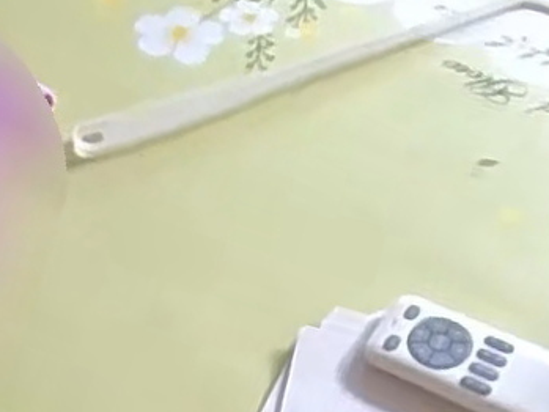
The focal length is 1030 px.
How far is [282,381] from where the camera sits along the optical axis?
482 mm

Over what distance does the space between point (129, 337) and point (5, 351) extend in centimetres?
5.8

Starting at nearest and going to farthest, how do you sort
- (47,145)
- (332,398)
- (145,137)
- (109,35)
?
(332,398) → (47,145) → (145,137) → (109,35)

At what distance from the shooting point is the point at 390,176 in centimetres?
57.9

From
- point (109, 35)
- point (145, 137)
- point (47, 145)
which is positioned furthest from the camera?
point (109, 35)

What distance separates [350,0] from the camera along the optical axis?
706mm

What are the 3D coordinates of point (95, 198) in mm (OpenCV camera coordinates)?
(-90, -3, 527)

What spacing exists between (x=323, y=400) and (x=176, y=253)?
0.11 m

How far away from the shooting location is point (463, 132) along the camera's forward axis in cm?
61.4

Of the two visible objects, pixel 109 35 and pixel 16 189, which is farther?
pixel 109 35

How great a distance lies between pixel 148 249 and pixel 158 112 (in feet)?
0.38

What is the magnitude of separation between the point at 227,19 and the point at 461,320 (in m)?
0.29

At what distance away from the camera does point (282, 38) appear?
2.224 feet

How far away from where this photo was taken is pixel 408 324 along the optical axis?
490 millimetres

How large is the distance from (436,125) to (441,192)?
0.207ft

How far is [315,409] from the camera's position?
18.52 inches

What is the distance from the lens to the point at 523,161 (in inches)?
23.48

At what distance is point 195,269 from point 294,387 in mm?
85

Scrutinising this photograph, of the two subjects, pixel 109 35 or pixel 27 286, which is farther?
pixel 109 35

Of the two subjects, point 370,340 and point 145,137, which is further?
point 145,137

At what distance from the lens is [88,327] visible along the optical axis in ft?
1.65

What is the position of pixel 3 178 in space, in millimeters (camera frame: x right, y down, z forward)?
(-131, -13, 511)

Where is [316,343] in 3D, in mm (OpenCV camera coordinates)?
(20, 67, 493)
